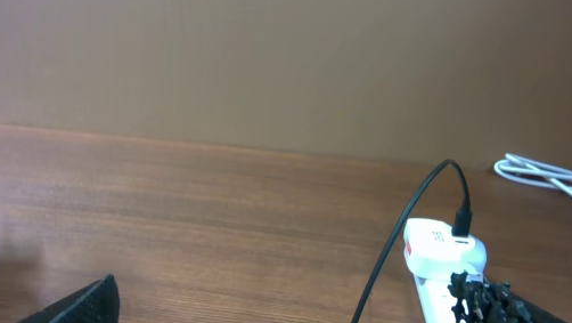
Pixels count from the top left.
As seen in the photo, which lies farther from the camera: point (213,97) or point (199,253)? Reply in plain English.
Point (213,97) is farther.
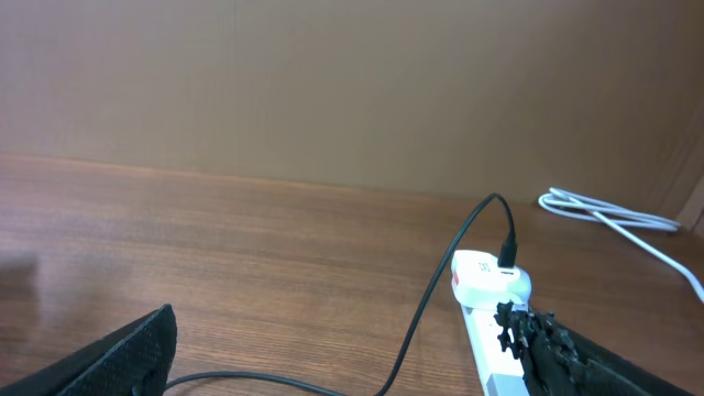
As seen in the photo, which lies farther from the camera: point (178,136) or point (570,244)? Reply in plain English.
Point (178,136) is farther.
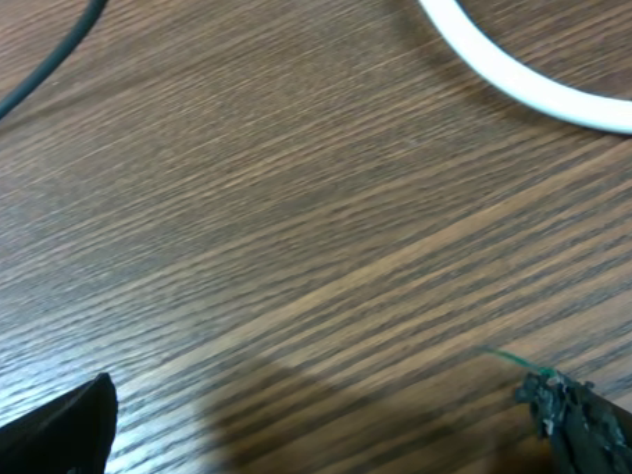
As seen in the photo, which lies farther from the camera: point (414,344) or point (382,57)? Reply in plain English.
Point (382,57) is farther.
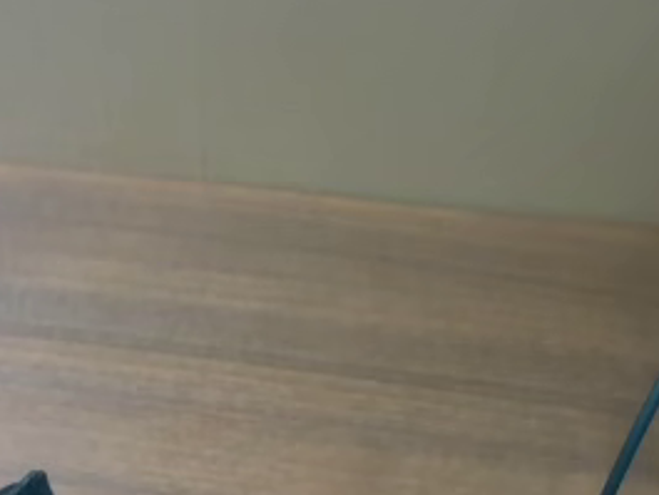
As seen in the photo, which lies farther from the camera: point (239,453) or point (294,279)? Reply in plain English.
Point (294,279) is farther.
